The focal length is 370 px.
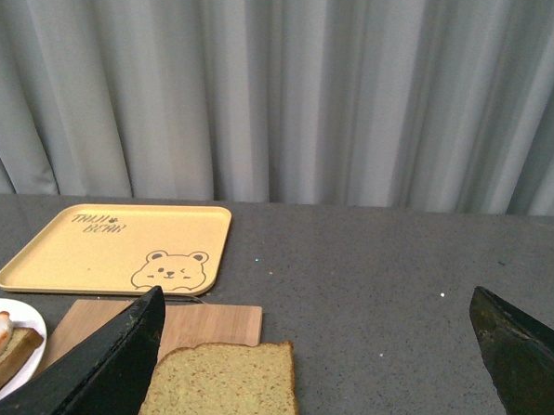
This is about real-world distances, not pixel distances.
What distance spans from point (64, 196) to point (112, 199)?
105 millimetres

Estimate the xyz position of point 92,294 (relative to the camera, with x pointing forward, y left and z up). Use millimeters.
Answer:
(508, 254, -121)

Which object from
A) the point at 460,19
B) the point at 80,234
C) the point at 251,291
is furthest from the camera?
the point at 80,234

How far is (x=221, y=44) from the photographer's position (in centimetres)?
60.4

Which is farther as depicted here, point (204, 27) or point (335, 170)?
point (335, 170)

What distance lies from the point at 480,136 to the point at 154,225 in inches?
23.98

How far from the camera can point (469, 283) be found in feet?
1.725

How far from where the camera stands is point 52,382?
6.5 centimetres

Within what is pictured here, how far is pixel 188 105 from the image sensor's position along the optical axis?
640mm

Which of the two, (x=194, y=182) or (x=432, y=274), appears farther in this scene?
(x=194, y=182)

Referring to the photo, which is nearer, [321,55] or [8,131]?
[321,55]

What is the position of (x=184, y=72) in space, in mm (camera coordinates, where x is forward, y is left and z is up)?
(613, 152, 222)

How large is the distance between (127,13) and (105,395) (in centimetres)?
63.4

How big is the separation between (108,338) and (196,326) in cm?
38.5

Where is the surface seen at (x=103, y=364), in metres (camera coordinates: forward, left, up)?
(0.070, 0.033, -0.030)

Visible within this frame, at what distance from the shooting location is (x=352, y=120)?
683mm

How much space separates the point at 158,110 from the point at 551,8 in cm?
63.4

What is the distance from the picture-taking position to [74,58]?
59.4 centimetres

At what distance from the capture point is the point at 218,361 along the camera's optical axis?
1.238 ft

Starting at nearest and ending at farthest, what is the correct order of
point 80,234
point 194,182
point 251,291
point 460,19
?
1. point 251,291
2. point 460,19
3. point 80,234
4. point 194,182

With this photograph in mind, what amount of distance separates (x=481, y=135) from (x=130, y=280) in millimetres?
644

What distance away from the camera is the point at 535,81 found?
592 mm

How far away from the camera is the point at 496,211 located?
0.714m
